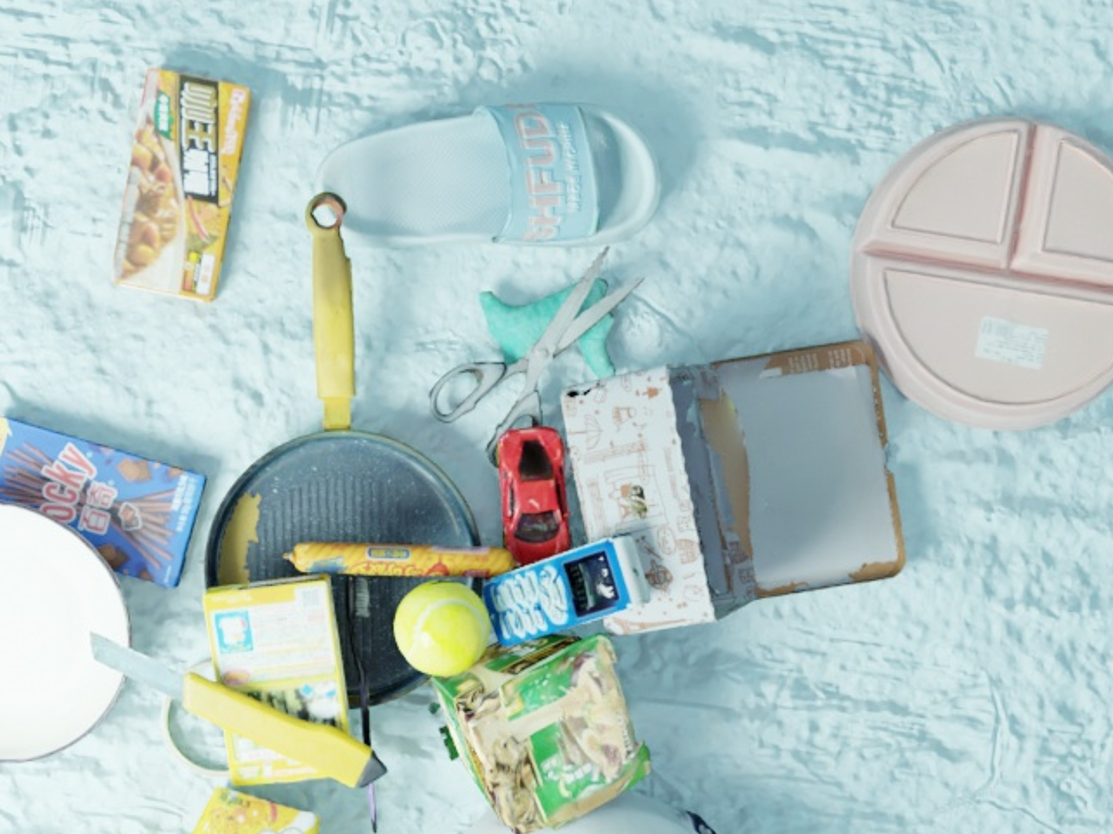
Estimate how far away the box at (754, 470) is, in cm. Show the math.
Edges: (579, 511), (887, 461)
Physical size: about 22.0 cm
Apparent size = sqrt((887 - 579)^2 + (511 - 461)^2) = 312 px
Focal length: about 1590 px
Distance from the camera = focal length * physical size / apparent size = 1590 * 22.0 / 312 = 112.1 cm
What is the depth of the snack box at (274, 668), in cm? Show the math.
Edges: (265, 582), (296, 782)
Physical size: about 14.0 cm
Apparent size = sqrt((296 - 265)^2 + (782 - 582)^2) = 202 px
Distance from the camera = focal length * physical size / apparent size = 1590 * 14.0 / 202 = 110.2 cm
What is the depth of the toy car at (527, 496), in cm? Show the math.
Edges: (526, 427), (541, 559)
Physical size: about 9.4 cm
Apparent size = sqrt((541 - 526)^2 + (559 - 427)^2) = 133 px
Distance from the camera = focal length * physical size / apparent size = 1590 * 9.4 / 133 = 112.4 cm
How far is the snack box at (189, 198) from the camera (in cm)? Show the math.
Edges: (201, 77), (162, 294)
Physical size: about 15.7 cm
Apparent size = sqrt((201 - 162)^2 + (294 - 77)^2) = 220 px
Distance from the camera = focal length * physical size / apparent size = 1590 * 15.7 / 220 = 113.5 cm
